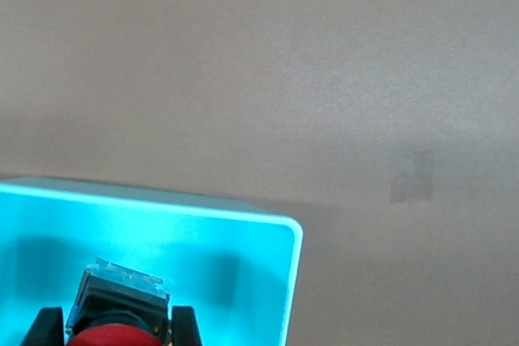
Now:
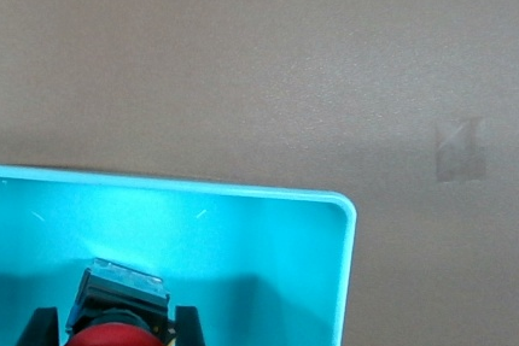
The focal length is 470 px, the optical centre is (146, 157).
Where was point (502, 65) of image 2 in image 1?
[450, 108]
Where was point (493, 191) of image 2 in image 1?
[437, 211]
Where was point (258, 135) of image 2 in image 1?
[244, 160]
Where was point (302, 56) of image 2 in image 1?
[282, 96]
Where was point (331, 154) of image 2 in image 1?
[303, 177]
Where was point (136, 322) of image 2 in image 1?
moved
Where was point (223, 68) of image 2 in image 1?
[217, 105]
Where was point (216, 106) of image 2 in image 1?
[210, 135]
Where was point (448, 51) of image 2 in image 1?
[405, 95]
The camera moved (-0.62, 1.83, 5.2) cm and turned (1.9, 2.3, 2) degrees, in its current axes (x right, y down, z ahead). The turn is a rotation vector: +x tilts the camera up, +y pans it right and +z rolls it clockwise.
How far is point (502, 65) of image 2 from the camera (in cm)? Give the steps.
In image 1: (450, 108)
Lens distortion: small
With the camera's turn undone = (450, 108) rotated by (-1.9, -2.3, -2) degrees = (421, 115)
Shift in x = 421 - 502 = -81 px
Pixels from centre = 421 - 146 = 275 px
Depth = (focal length * move right - pixels from centre * move ahead) / shift = (470 * (-0.62) - 275 * 5.2) / (-81) = (-291.4 - 1430) / (-81) = -1721.4 / (-81) = 21.3 cm
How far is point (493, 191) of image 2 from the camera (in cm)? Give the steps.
In image 1: (437, 211)
Lens distortion: small
With the camera's turn undone = (437, 211) rotated by (-1.9, -2.3, -2) degrees = (415, 216)
Shift in x = 415 - 493 = -78 px
Pixels from centre = 415 - 146 = 269 px
Depth = (focal length * move right - pixels from centre * move ahead) / shift = (470 * (-0.62) - 269 * 5.2) / (-78) = (-291.4 - 1398.8) / (-78) = -1690.2 / (-78) = 21.7 cm
